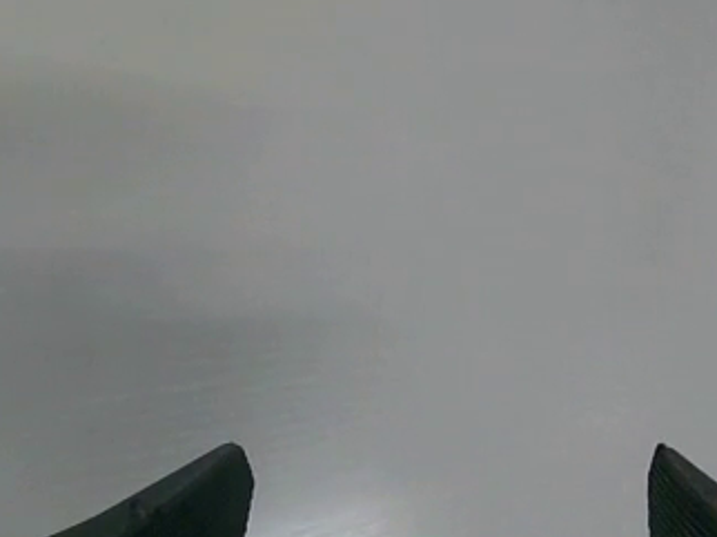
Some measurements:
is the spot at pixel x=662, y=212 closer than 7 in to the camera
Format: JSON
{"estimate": false}
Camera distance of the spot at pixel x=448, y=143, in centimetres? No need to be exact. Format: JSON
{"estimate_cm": 33}
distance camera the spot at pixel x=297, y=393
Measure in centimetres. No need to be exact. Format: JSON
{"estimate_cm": 30}
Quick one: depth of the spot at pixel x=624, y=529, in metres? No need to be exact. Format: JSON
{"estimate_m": 0.41}
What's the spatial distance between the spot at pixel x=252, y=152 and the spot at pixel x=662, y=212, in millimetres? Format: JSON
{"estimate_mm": 215}
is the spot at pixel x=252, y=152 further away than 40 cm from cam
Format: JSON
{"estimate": false}
